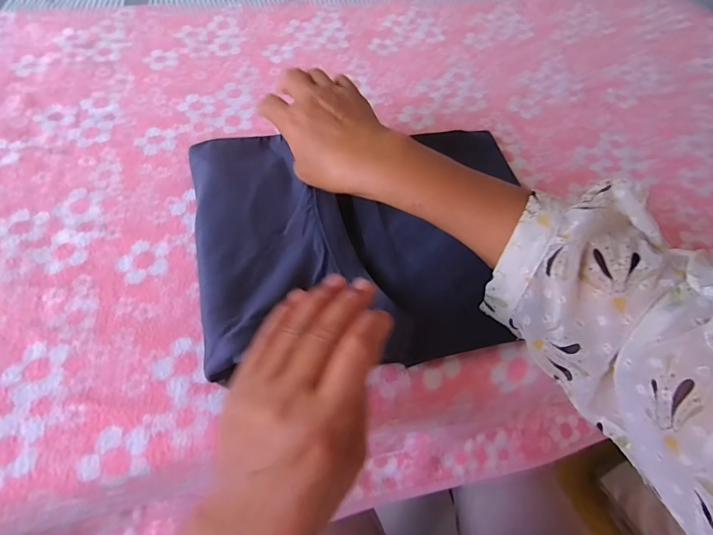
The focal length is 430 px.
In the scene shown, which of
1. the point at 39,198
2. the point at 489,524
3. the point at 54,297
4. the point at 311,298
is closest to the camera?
the point at 311,298

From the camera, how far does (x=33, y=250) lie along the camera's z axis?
0.373 meters

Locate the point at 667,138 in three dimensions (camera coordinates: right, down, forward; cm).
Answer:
(39.1, -16.3, 51.1)

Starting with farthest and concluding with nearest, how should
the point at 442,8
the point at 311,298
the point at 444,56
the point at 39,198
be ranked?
1. the point at 442,8
2. the point at 444,56
3. the point at 39,198
4. the point at 311,298

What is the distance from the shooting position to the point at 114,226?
0.391 meters

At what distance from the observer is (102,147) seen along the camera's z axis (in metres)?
0.446

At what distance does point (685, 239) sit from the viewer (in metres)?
0.412

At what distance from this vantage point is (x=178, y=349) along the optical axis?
0.330 m

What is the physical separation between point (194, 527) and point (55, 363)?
0.173 metres

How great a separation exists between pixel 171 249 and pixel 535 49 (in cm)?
58.1

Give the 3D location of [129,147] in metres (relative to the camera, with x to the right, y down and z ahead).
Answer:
(-0.236, -0.127, 0.447)

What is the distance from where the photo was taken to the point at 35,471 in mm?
284

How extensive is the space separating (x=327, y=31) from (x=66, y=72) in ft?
1.101

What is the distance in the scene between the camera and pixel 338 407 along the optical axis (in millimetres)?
218

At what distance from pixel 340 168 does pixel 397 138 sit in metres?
0.049

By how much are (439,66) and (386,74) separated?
0.261 feet

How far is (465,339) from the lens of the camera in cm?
33.9

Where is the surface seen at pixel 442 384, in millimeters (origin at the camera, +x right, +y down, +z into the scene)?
(66, 88, 330)

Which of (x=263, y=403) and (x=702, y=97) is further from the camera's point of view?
(x=702, y=97)

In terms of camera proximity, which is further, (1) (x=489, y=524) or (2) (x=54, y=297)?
(1) (x=489, y=524)

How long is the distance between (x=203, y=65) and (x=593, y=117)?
509mm

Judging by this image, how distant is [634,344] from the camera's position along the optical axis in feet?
0.899

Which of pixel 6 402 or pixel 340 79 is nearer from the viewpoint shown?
pixel 6 402
